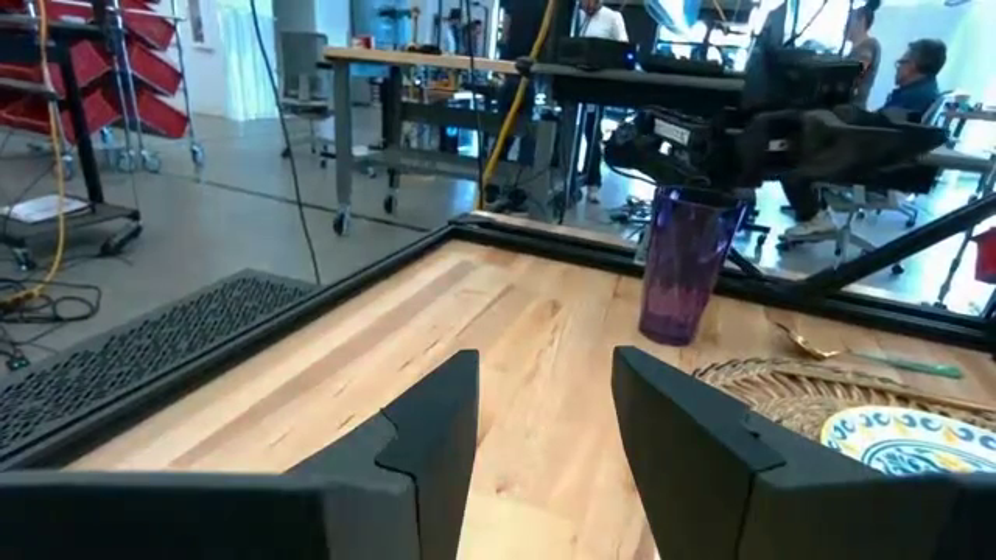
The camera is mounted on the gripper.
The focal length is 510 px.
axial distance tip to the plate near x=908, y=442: 23.4 centimeters
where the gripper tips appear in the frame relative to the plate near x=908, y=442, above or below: above
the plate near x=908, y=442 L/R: right
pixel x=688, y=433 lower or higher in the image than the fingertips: lower
